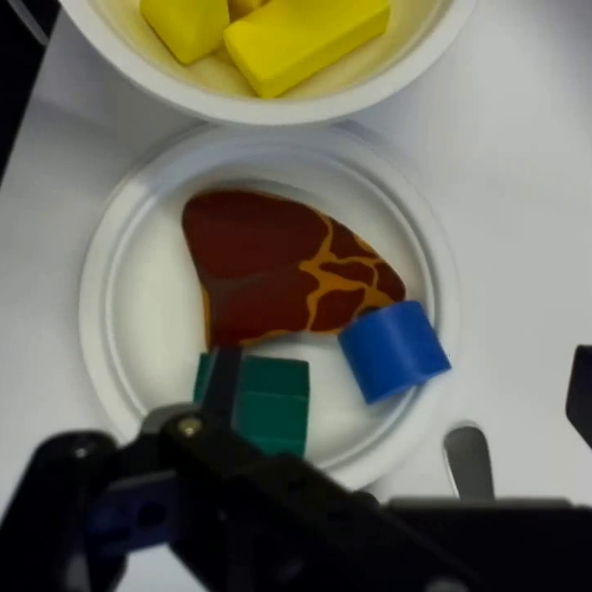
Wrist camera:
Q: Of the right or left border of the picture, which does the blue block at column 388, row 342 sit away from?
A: left
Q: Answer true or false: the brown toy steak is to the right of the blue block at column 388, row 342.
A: false
